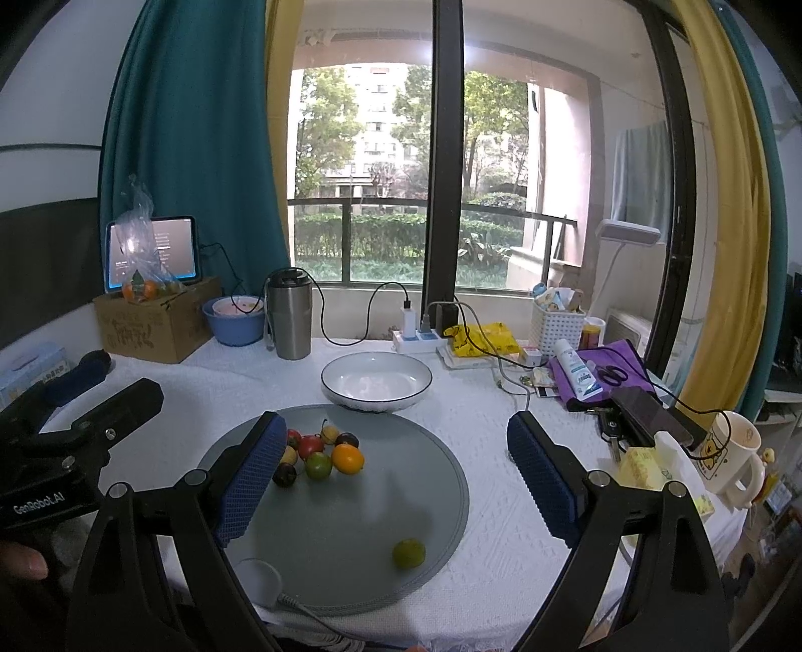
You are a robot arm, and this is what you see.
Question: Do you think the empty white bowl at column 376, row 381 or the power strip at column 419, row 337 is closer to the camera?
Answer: empty white bowl

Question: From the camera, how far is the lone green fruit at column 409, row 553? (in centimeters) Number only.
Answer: 20.5

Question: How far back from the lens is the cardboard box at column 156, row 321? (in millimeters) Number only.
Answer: 466

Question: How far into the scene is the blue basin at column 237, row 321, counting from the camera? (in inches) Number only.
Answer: 22.5

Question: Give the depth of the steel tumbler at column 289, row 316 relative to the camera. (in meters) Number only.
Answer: 0.556

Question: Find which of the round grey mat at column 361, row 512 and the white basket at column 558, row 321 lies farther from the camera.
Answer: white basket

